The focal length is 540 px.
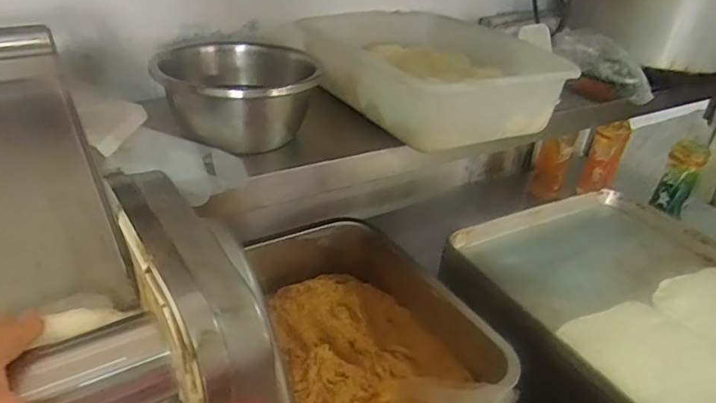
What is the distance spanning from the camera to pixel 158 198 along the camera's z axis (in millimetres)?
413

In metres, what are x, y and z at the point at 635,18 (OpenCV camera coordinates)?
(0.468, -0.308, 0.919)

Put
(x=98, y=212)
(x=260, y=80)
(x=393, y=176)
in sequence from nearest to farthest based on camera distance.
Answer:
(x=98, y=212)
(x=260, y=80)
(x=393, y=176)

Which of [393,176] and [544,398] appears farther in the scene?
[393,176]

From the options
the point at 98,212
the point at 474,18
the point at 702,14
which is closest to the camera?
the point at 98,212

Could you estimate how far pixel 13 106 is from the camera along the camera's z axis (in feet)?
1.469

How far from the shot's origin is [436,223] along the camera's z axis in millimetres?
1242

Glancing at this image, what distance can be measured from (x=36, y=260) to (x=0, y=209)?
0.167 feet

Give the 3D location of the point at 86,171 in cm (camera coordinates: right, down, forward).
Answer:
(-21.5, -2.4, 43.2)

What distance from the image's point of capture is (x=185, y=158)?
0.579 metres

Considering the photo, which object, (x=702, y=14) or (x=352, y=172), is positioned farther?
(x=352, y=172)

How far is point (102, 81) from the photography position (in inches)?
28.42

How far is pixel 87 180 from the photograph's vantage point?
1.406ft

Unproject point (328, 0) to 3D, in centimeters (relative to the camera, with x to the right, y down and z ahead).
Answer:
(-4.7, -32.0, 87.0)

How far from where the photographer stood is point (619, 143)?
113.7cm

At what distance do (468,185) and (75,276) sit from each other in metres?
1.007

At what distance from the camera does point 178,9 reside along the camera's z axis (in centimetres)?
73.8

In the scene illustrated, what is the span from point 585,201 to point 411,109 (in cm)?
47.8

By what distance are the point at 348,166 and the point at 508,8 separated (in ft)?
1.428

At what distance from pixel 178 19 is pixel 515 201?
0.908 meters

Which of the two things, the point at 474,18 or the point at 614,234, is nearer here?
the point at 614,234

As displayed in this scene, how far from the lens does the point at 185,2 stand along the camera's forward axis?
74.0 cm

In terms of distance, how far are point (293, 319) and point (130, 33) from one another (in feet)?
1.415
